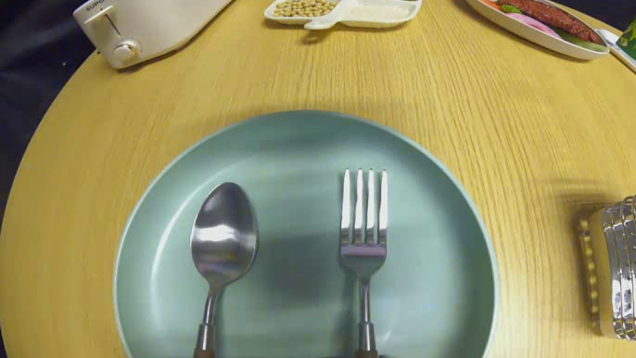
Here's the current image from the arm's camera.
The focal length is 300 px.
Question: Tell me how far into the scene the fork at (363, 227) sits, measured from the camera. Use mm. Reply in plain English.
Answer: I'd estimate 161 mm.

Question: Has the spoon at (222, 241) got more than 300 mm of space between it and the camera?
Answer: No

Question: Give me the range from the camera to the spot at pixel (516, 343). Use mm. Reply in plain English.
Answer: It's about 118 mm away.

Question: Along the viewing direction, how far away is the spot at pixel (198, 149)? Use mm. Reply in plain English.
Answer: The depth is 182 mm.

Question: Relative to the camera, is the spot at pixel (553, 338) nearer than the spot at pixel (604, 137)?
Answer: Yes

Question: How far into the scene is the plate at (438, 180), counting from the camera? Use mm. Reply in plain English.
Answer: I'd estimate 154 mm.

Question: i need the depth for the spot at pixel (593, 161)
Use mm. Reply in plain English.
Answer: It's about 165 mm away.

